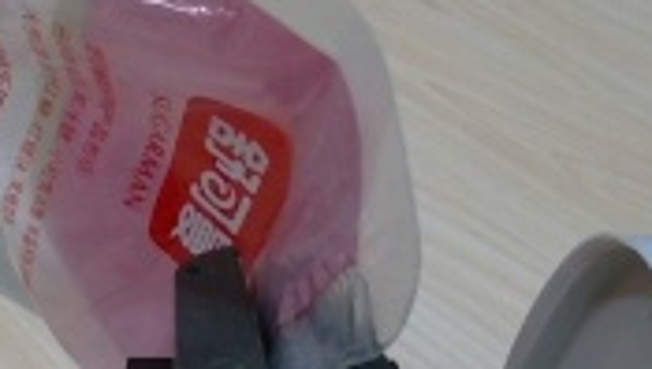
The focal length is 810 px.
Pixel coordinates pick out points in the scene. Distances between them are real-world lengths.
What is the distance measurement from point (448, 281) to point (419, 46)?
0.16 meters

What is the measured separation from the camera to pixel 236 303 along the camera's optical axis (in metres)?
0.09

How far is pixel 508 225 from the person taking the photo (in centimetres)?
36.5

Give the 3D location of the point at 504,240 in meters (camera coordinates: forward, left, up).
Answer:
(0.359, -0.074, -0.024)

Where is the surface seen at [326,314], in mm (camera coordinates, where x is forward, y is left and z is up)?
(91, 0, -15)

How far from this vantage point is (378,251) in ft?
0.30

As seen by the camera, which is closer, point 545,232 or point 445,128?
point 545,232

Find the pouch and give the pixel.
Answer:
(9, 61)

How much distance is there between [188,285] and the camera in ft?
0.33

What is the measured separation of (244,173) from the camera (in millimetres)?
114

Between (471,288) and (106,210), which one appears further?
(471,288)

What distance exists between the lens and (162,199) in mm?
126

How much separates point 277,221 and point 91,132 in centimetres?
4.2

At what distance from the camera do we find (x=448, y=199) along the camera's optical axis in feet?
1.23

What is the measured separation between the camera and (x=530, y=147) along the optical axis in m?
0.40

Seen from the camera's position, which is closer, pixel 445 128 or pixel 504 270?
pixel 504 270

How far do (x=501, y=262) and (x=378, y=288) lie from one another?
26.9 centimetres
